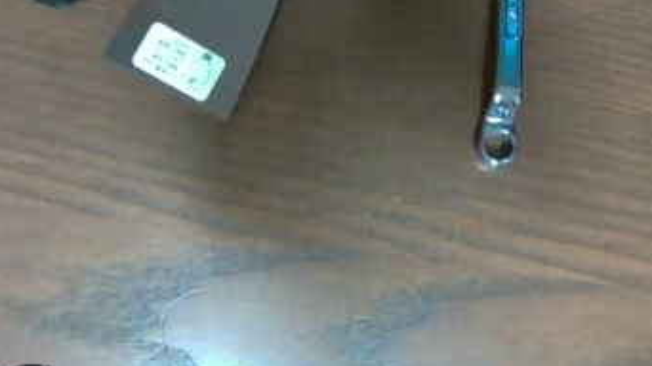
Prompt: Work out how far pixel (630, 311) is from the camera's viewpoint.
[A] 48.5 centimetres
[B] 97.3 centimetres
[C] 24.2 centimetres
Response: C

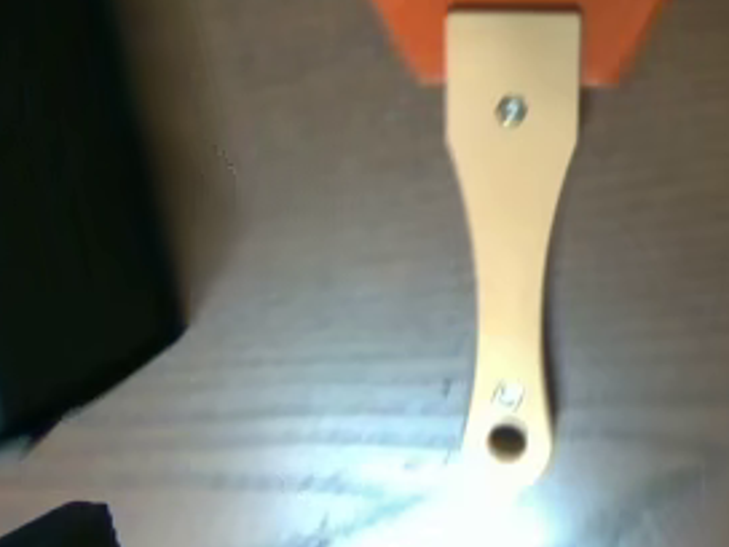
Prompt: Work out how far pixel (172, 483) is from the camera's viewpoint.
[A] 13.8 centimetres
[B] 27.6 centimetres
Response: B

